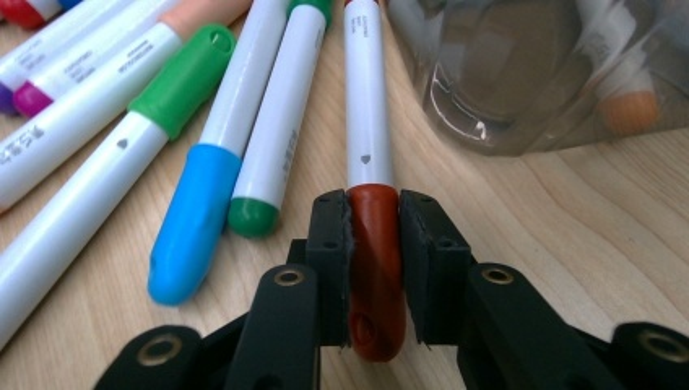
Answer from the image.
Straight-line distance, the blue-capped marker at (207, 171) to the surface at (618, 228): 13.3 cm.
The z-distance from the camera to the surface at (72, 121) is 11.6 cm.
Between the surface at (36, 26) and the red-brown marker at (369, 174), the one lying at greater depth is the surface at (36, 26).
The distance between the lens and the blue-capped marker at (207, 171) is 10.6 cm.
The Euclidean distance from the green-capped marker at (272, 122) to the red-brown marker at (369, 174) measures 4.1 cm.
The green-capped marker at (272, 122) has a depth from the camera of 11.5 cm.
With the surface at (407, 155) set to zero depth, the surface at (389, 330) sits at -4.4 cm.
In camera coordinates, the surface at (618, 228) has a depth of 11.5 cm.
